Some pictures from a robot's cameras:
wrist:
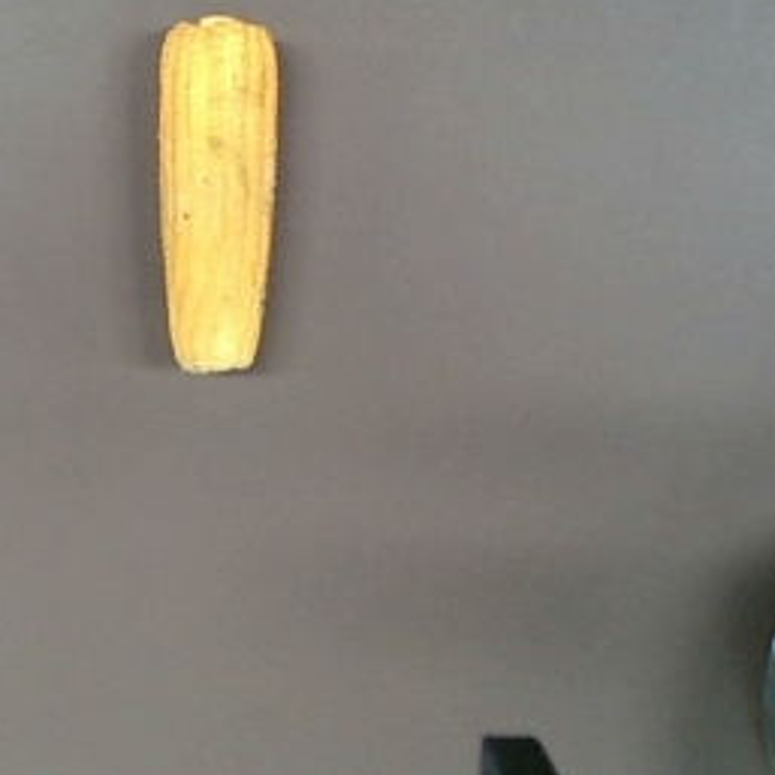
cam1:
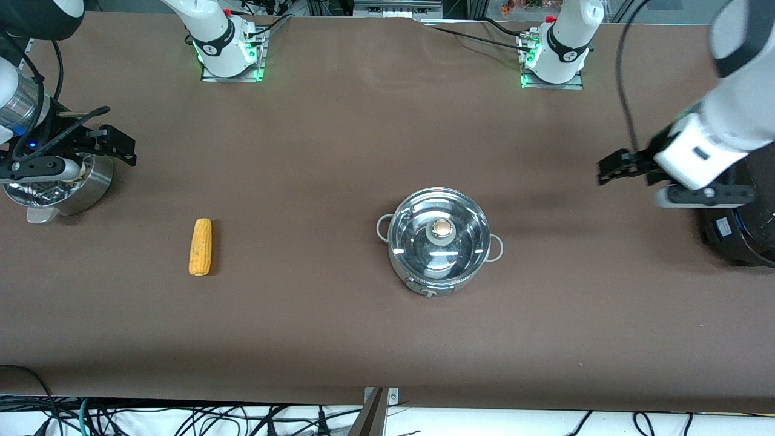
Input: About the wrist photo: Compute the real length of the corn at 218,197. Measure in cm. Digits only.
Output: 15.4
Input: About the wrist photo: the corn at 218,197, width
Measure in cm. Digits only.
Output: 5.0
